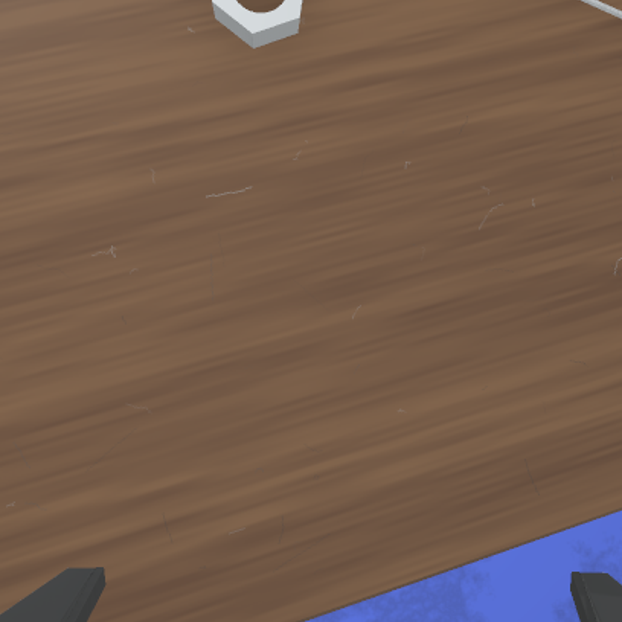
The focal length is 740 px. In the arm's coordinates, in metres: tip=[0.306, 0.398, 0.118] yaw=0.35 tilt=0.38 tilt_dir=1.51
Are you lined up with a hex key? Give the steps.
Hex key: pixel (610, 9)
Going straight down, the gripper lands at: (305, 446)
Offset right in the image ≈ 0.124 m
Offset up in the image ≈ 0.177 m
Image right, in the arm's axes = (cos(yaw), sin(yaw)) = (cos(0.35), sin(0.35)) = (0.939, 0.343)
Image up, in the arm's axes = (-sin(yaw), cos(yaw)) = (-0.343, 0.939)
Move = offset right × image right + offset up × image up = 0.124 × (0.939, 0.343) + 0.177 × (-0.343, 0.939) = (0.056, 0.209) m
Goal = tip + move = (0.306, 0.398) + (0.056, 0.209) = (0.362, 0.607) m
Length of the move = √(0.056² + 0.209²) = 0.216 m
Lined up (within 0.02 m)? 0.216 ≥ 0.02, so no
